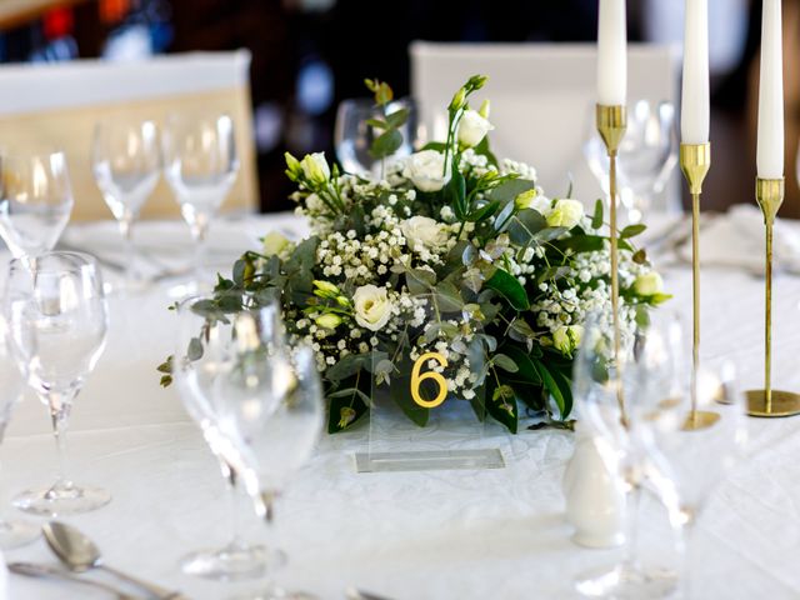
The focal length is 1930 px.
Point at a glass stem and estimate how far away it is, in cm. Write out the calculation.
Pixel: (60, 431)
Endpoints: (59, 394), (63, 486)
Apparent size = sqrt((63 - 59)^2 + (486 - 394)^2) = 92 px
Physical size ≈ 7.3 cm
Distance from the camera = focal length * physical size / apparent size = 1930 * 7.3 / 92 = 153.1 cm
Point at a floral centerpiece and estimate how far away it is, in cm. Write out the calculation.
Pixel: (441, 275)
Endpoints: (239, 260), (663, 294)
Apparent size = sqrt((663 - 239)^2 + (294 - 260)^2) = 425 px
Physical size ≈ 36.0 cm
Distance from the camera = focal length * physical size / apparent size = 1930 * 36.0 / 425 = 163.5 cm
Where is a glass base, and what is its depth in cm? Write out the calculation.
Pixel: (233, 563)
Endpoints: (180, 565), (285, 559)
Apparent size = sqrt((285 - 180)^2 + (565 - 559)^2) = 105 px
Physical size ≈ 7.4 cm
Distance from the camera = focal length * physical size / apparent size = 1930 * 7.4 / 105 = 136.0 cm
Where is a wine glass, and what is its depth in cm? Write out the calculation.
Pixel: (208, 421)
Endpoints: (195, 296), (233, 579)
Apparent size = sqrt((233 - 195)^2 + (579 - 296)^2) = 286 px
Physical size ≈ 20.1 cm
Distance from the camera = focal length * physical size / apparent size = 1930 * 20.1 / 286 = 135.6 cm
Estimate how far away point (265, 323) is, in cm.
131.5
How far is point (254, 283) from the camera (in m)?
1.708
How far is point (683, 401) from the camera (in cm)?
129.1
